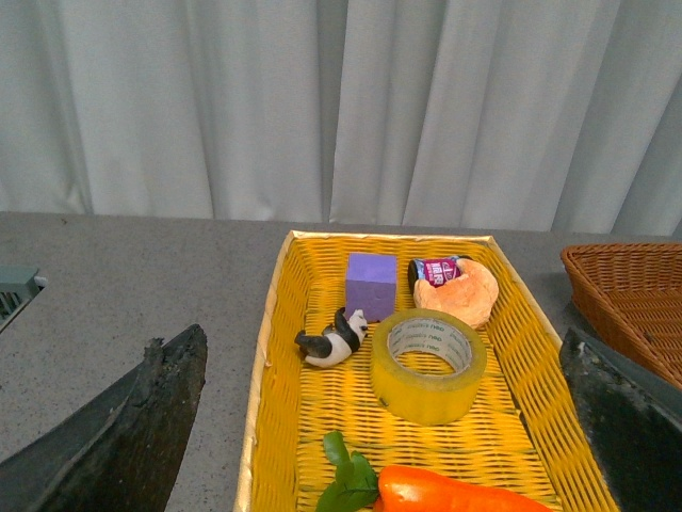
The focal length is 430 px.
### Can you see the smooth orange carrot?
Yes

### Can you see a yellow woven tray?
Yes

